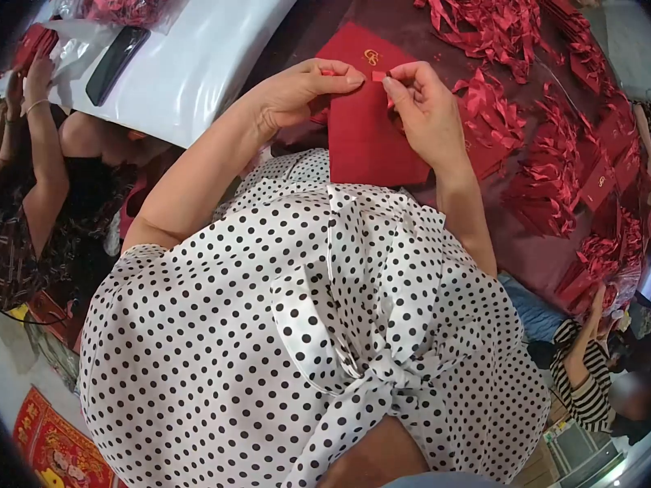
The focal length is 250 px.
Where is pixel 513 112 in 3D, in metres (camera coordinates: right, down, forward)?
(0.359, -0.257, 0.329)

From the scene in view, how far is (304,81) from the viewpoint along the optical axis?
19.9 cm

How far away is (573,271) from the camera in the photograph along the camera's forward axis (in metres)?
0.514

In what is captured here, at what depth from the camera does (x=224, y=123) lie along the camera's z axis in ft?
0.707

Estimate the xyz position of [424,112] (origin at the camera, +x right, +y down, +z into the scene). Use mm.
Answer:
(94, -128, 202)

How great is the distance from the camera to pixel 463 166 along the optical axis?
0.675 feet

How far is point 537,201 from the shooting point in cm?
34.7

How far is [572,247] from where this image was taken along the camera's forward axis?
482 mm

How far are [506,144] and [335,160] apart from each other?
0.315 m

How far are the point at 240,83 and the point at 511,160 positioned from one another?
537 millimetres

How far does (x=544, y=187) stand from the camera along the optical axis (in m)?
0.326

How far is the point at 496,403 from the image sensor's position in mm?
138

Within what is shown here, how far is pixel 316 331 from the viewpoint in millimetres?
102

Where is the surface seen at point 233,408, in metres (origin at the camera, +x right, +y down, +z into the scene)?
(-0.046, 0.079, 0.095)

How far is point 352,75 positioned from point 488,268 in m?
0.278
